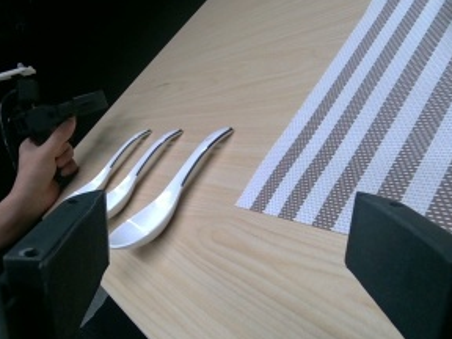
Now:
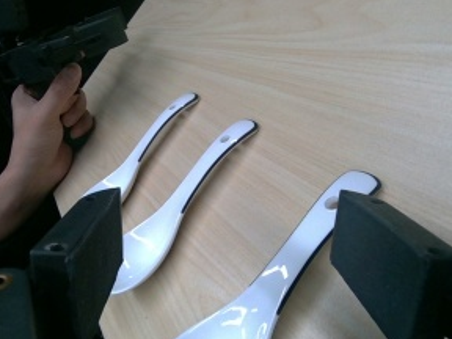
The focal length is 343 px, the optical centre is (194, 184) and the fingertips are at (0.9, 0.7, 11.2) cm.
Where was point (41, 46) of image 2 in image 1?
[51, 106]
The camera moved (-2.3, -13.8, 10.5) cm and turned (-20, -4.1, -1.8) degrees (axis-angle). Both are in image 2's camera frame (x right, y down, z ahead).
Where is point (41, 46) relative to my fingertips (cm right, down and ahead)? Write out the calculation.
Match in image 1: (51, 106)
Lens distortion: small
Corrected for the turn = (51, 106) rotated by (20, 4.1, 1.8) degrees = (64, -37)
Parallax in y = -37 − 46 = -83 px
Pixels from centre = -37 − 184 = -221 px
Depth = (focal length × move down − pixels from centre × move ahead) / parallax = (343 × (-13.8) − (-221) × 10.5) / (-83) = (-4733.4 − (-2320.5)) / (-83) = -2412.9 / (-83) = 29.1 cm
Right of the camera ≈ -13.0 cm
Down from the camera ≈ -11.9 cm
From the fingertips = (right, down, depth) − fingertips = (-13.0, -11.9, 29.1) − (0.9, 0.7, 11.2) = (-13.9, -12.6, 17.9) cm
Is that point where the fingertips would close? no
